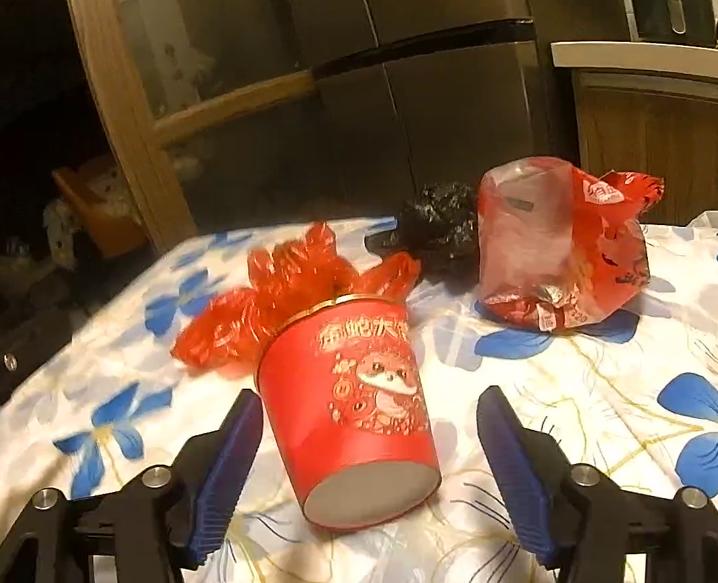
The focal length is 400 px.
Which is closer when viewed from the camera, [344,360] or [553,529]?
[553,529]

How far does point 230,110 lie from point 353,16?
1.451 ft

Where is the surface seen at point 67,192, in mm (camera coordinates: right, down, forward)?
(-1314, -449, 1434)

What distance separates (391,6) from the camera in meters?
0.707

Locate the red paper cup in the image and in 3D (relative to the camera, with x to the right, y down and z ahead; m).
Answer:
(347,392), at (-0.004, 0.034, 0.133)

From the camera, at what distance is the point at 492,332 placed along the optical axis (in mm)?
223

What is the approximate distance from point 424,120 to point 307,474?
850 mm

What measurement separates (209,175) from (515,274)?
1.071m

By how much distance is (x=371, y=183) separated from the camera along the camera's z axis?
1.142 meters

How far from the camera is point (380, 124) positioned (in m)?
0.965

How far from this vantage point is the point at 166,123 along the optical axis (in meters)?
0.943

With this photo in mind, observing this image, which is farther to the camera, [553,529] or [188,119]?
[188,119]

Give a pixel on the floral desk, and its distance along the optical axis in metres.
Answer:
(700,392), 0.143 metres

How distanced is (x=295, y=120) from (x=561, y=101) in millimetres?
812

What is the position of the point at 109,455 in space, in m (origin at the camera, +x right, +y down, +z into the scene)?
(-0.156, 0.101, 0.201)

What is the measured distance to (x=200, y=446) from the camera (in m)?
0.086

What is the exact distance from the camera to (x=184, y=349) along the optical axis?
0.798ft

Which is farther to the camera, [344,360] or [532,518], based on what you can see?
[344,360]

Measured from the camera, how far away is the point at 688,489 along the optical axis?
0.058 metres
